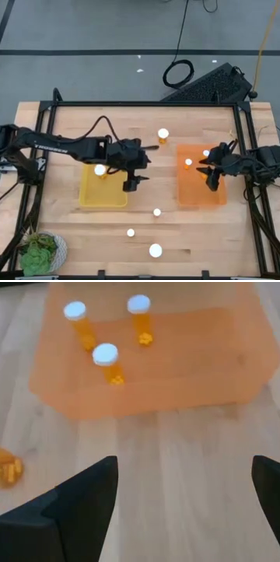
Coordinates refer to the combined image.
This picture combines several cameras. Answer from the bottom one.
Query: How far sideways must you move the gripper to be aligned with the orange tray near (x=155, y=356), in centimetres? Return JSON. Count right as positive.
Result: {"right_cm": -2.3}
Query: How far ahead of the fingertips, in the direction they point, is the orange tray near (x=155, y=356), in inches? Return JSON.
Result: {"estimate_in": 10.0}
